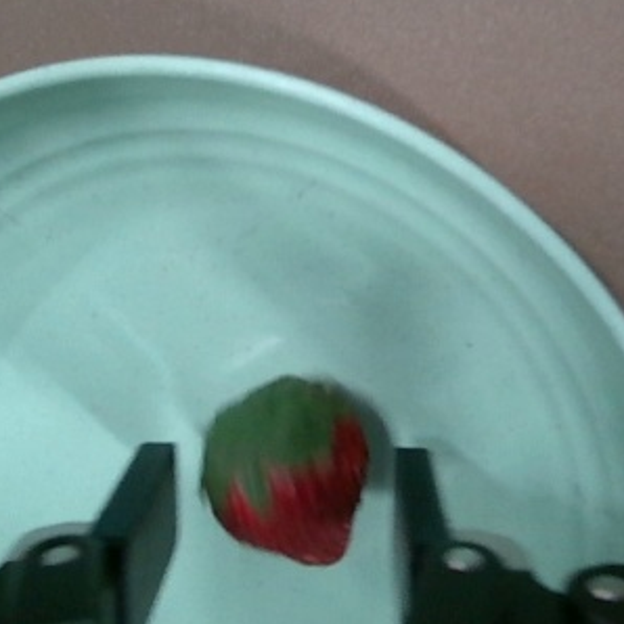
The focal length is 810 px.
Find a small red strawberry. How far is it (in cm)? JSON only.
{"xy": [287, 451], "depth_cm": 14.9}
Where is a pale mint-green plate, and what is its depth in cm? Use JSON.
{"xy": [91, 248], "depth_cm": 17.2}
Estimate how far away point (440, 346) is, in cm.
16.0
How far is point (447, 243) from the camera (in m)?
0.152
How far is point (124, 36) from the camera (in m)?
0.167
